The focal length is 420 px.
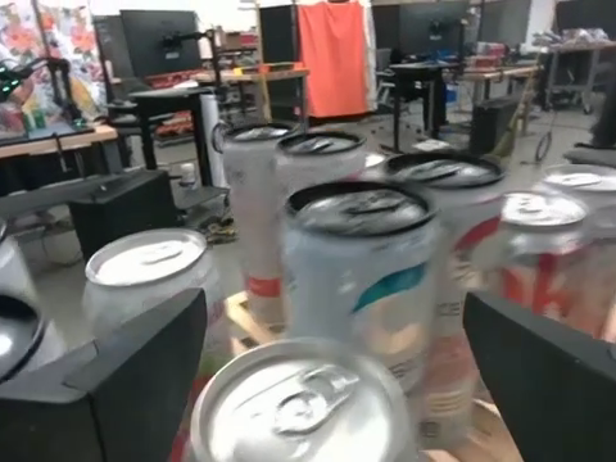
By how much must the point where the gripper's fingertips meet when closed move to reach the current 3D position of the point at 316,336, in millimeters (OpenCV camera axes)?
(-5, 17, 37)

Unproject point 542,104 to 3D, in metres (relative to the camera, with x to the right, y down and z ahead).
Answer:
(2.963, -1.601, 5.306)

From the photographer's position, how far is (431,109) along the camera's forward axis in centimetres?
436.9

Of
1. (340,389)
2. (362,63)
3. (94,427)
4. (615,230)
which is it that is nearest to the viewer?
(94,427)

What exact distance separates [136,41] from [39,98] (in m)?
0.807

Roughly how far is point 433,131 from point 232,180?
4.540 metres

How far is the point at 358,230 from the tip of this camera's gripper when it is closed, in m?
0.033

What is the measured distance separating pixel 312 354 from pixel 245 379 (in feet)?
0.076

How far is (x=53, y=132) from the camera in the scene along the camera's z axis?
2.318m

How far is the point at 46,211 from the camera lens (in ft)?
8.482

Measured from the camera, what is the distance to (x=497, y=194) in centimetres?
17.3

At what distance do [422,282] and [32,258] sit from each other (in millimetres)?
3088

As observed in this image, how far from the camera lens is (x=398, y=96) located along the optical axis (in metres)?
3.935

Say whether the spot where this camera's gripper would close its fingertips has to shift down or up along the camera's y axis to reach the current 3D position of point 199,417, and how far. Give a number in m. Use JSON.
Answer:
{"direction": "down", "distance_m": 0.029}

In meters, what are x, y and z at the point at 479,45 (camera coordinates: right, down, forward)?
(1.743, -1.890, 4.263)

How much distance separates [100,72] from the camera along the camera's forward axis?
396.1cm

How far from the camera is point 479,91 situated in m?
4.300

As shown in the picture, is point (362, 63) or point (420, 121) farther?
point (362, 63)

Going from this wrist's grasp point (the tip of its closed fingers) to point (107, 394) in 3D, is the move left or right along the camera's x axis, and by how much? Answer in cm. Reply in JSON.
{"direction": "left", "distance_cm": 3.7}

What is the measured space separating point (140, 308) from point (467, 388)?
0.165m

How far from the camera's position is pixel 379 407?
117 millimetres

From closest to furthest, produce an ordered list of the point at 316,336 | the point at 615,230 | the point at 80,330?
the point at 316,336 → the point at 615,230 → the point at 80,330

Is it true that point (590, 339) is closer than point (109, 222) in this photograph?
Yes

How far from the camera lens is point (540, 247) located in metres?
0.207

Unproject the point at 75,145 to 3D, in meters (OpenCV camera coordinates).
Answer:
(-1.321, -0.483, 2.314)

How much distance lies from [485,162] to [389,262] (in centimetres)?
9.5

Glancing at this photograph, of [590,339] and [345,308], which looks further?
[345,308]
